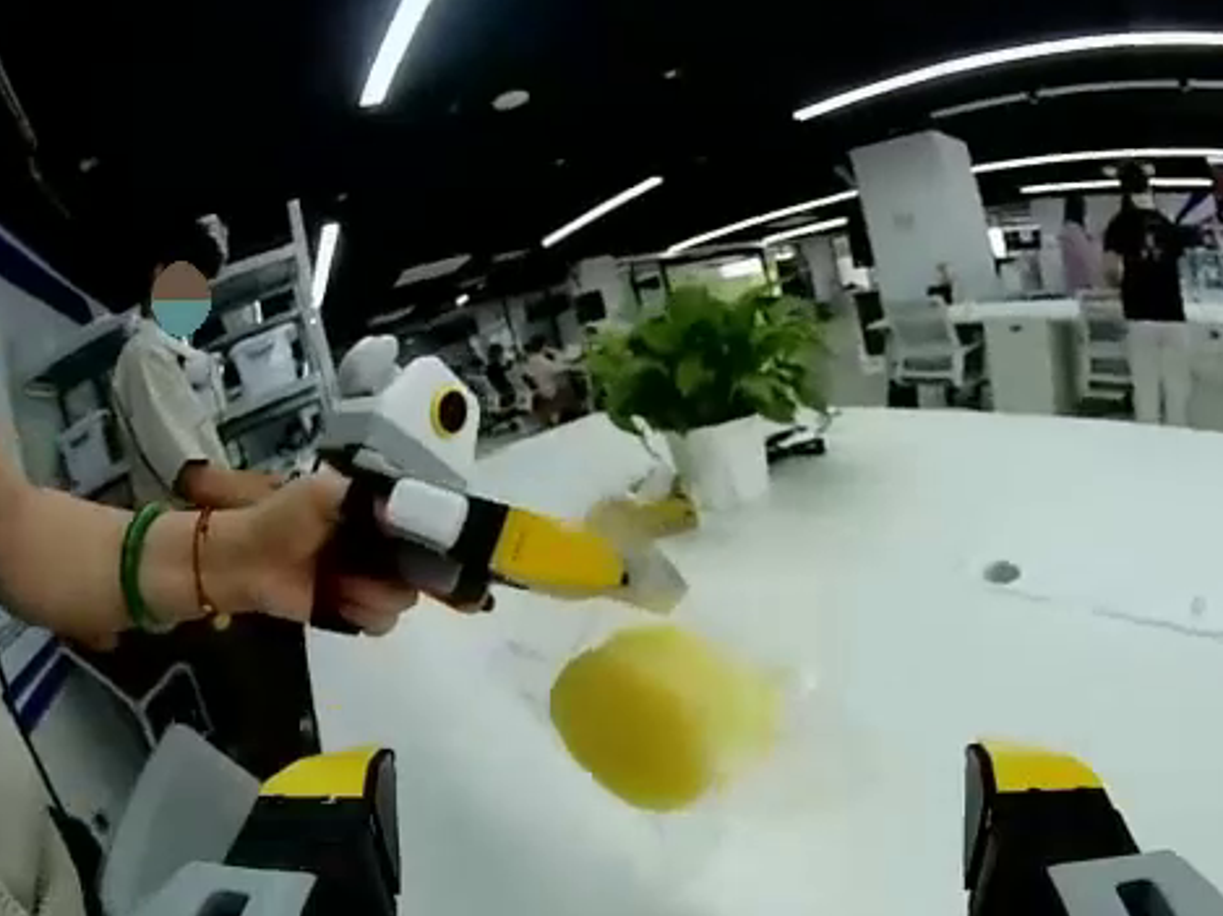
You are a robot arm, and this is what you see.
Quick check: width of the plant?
19 cm
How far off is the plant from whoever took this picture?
73 cm
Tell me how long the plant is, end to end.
35 cm
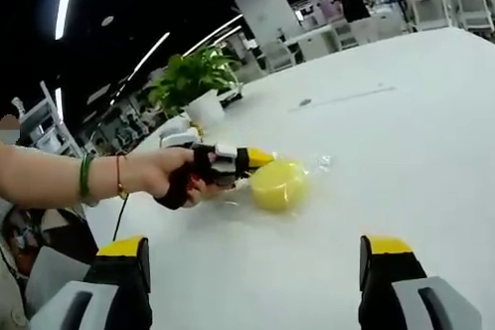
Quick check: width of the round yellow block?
8 cm
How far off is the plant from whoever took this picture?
76 cm
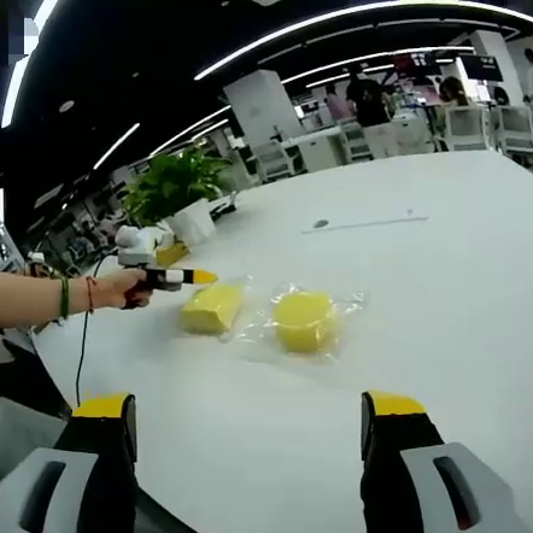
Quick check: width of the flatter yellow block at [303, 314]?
7 cm
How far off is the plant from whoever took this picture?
73 cm
